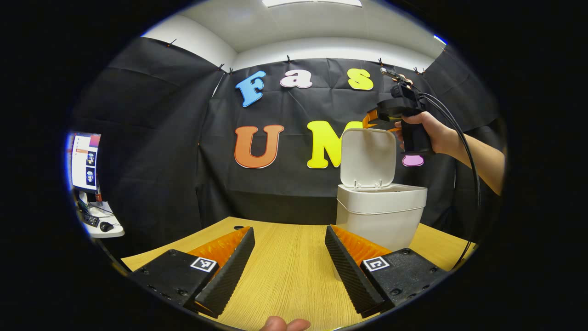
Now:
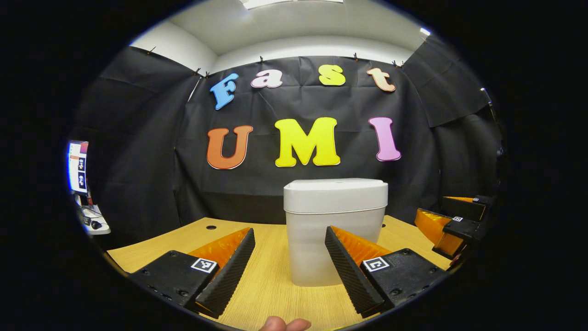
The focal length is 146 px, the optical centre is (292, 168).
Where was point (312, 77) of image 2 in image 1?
[341, 80]
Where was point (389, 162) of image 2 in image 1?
[413, 167]
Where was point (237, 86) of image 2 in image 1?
[265, 84]
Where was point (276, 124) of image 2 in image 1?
[309, 125]
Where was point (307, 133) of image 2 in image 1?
[339, 136]
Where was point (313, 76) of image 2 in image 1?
[342, 79]
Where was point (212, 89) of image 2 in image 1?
[238, 86]
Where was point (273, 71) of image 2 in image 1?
[302, 71]
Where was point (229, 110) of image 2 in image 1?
[258, 108]
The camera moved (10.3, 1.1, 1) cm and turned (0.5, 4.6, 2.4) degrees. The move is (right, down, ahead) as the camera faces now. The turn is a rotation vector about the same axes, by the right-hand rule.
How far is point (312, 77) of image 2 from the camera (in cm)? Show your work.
Match in image 1: (341, 80)
Lens distortion: too large to triangulate
Depth ≈ 77.2 cm
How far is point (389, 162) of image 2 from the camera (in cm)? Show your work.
Match in image 1: (413, 167)
Lens distortion: too large to triangulate
Depth ≈ 65.4 cm
